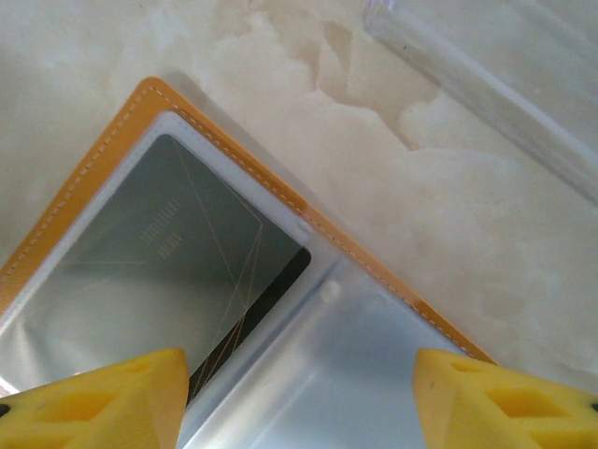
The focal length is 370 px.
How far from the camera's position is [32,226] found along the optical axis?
11.5cm

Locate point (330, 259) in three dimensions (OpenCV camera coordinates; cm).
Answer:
(0.9, 0.8, 10.1)

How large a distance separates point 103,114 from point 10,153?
1.27 inches

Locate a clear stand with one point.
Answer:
[487, 89]

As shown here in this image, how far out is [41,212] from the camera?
0.375 ft

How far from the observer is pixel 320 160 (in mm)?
112

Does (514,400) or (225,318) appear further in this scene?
(225,318)

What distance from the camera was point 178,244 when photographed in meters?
0.102

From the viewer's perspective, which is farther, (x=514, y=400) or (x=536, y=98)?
(x=536, y=98)

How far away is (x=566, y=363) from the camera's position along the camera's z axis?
11.1 cm

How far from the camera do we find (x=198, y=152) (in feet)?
0.336

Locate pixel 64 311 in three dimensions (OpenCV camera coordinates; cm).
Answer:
(-6.8, 2.4, 10.6)

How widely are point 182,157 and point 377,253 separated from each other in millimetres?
63

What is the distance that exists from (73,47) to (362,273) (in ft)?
0.369

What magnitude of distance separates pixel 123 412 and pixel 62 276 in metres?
0.061

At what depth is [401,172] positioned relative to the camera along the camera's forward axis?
111mm

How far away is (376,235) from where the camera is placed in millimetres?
112
